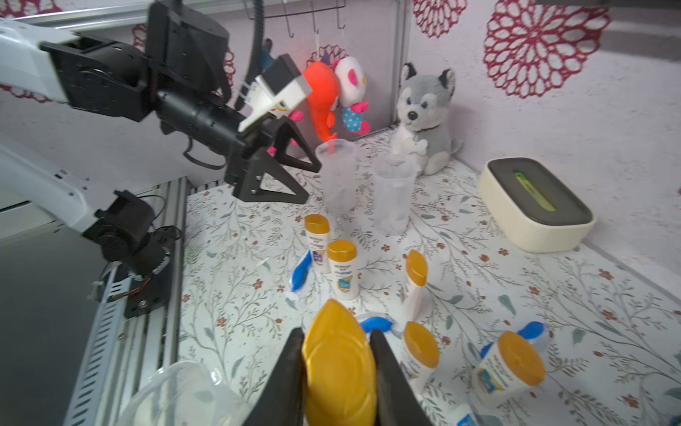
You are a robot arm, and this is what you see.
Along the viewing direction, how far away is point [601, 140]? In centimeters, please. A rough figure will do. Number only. 41
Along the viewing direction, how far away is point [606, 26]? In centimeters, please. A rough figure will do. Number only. 36
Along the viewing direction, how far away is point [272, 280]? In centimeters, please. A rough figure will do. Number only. 44
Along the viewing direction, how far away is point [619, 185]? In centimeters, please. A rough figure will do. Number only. 41
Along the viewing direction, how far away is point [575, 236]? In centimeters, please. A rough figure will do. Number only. 39
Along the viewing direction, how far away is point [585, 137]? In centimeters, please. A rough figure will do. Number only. 43
